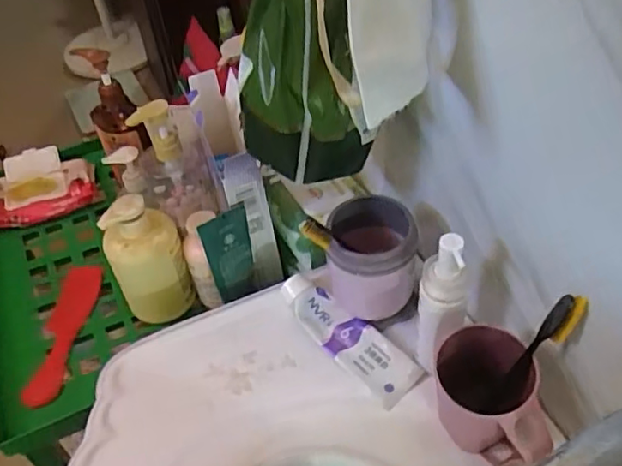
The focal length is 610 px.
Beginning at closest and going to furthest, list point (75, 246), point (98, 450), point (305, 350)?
point (98, 450) < point (305, 350) < point (75, 246)

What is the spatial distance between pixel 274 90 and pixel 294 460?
0.334m

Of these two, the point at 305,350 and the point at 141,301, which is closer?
the point at 305,350

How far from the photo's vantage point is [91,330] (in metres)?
0.791

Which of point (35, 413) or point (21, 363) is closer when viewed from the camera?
point (35, 413)

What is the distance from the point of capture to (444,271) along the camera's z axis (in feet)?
1.651

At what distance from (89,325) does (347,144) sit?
0.462 meters

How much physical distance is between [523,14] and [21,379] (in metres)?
0.679

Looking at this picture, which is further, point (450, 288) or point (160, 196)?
point (160, 196)

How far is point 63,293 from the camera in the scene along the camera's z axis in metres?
0.835

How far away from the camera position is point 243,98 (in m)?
0.537

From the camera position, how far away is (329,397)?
595 millimetres

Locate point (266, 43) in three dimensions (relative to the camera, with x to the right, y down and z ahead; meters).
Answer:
(-0.037, -0.158, 0.503)

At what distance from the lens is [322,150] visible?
0.529 m

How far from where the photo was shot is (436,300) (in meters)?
0.515

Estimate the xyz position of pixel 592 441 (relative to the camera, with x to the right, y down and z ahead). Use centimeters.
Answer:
(11.6, 8.7, 25.6)

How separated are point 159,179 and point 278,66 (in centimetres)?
27.4

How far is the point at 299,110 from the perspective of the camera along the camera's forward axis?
51.7 centimetres

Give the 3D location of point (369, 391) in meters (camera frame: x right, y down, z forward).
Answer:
(0.057, 0.155, 0.595)

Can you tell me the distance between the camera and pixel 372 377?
601mm

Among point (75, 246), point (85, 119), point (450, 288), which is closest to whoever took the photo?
point (450, 288)

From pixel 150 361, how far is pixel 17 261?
0.373 metres

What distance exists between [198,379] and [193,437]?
0.059 metres
